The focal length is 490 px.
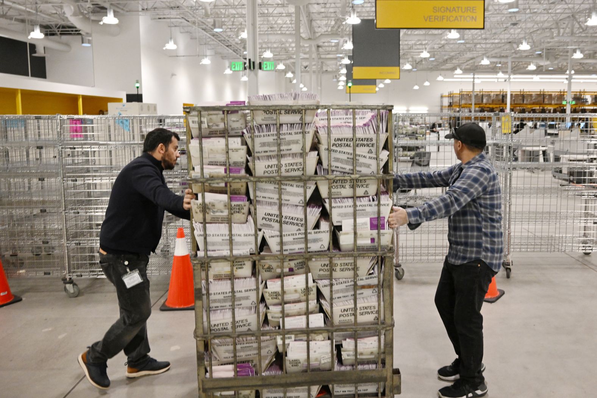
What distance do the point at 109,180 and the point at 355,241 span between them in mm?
4316

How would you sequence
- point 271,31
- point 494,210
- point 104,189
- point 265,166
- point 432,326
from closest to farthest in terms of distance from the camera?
point 265,166 < point 494,210 < point 432,326 < point 104,189 < point 271,31

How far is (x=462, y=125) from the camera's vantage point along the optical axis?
3406 mm

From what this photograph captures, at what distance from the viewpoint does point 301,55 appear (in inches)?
1350

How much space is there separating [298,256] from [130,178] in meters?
1.52

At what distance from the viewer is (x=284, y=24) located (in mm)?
25984

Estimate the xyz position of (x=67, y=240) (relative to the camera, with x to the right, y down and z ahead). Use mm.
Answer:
(-2715, 489, 5809)

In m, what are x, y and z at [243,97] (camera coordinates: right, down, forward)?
(-4.36, -8.05, 39.09)

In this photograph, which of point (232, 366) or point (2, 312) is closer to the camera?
point (232, 366)

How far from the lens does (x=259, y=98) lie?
2576mm

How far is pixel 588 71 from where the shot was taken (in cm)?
3991

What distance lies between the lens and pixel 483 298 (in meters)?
3.32

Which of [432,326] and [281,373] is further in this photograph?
[432,326]

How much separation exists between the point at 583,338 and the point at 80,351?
175 inches

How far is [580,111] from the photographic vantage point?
3281 cm

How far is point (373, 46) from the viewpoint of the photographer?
12859mm

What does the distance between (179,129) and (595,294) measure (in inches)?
201

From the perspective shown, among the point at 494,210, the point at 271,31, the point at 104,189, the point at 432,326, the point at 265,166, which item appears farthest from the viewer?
the point at 271,31

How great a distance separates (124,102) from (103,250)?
1603cm

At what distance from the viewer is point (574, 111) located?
1302 inches

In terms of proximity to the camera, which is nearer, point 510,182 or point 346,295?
point 346,295

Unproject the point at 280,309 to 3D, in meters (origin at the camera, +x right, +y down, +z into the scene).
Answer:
(-0.09, 0.57, 2.54)

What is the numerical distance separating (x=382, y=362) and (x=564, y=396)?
172cm
